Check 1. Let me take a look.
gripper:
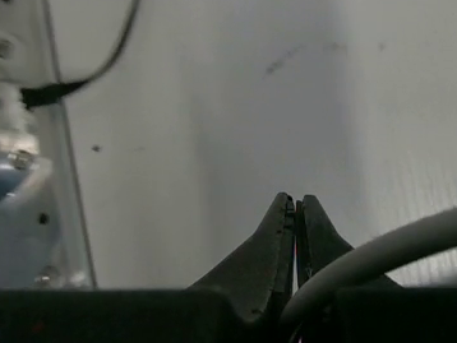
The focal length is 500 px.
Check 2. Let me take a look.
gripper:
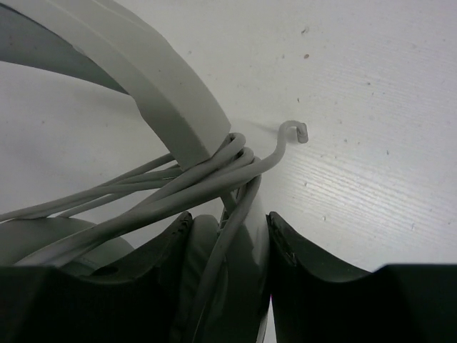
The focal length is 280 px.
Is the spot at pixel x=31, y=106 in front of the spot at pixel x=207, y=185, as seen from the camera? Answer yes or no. no
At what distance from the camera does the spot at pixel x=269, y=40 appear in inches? 11.9 inches
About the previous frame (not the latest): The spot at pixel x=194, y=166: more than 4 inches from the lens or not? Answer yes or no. yes
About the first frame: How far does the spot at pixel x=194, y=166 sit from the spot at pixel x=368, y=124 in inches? 3.5 inches
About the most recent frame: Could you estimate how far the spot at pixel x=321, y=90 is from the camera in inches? 11.6 inches
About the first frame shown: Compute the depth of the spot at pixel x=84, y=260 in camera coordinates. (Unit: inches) 10.8 inches
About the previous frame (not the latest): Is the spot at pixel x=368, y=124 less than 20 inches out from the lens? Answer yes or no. yes
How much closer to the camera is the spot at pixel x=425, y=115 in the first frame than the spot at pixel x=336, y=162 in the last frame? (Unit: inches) 2.6 inches
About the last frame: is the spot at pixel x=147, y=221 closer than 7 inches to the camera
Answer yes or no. yes
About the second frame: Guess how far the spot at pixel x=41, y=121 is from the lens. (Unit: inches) 13.6 inches
